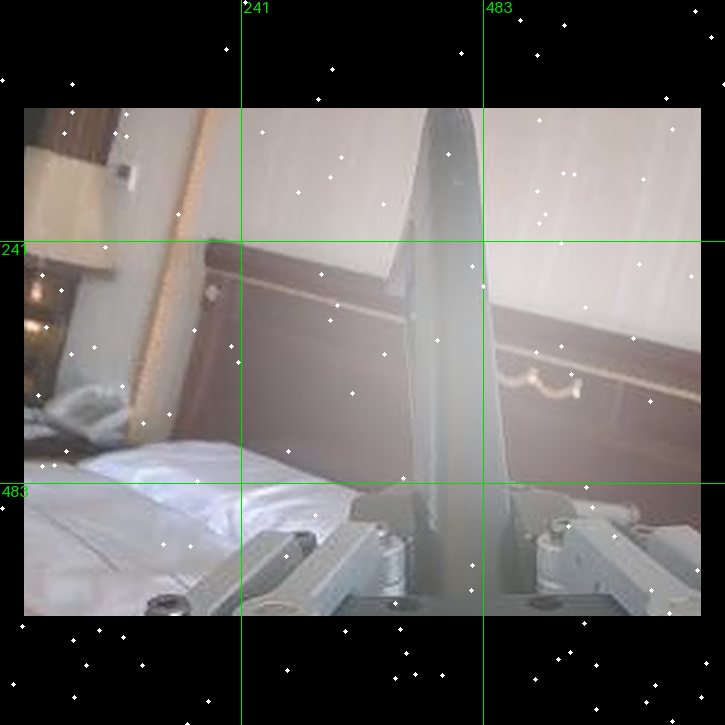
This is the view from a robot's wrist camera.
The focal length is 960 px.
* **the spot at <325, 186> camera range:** 2.55 m
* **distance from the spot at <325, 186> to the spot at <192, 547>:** 1.17 m
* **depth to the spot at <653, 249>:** 2.05 m
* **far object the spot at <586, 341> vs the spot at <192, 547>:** the spot at <586, 341>
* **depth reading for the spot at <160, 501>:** 2.18 m
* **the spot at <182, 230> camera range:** 2.82 m
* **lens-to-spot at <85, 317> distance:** 3.04 m
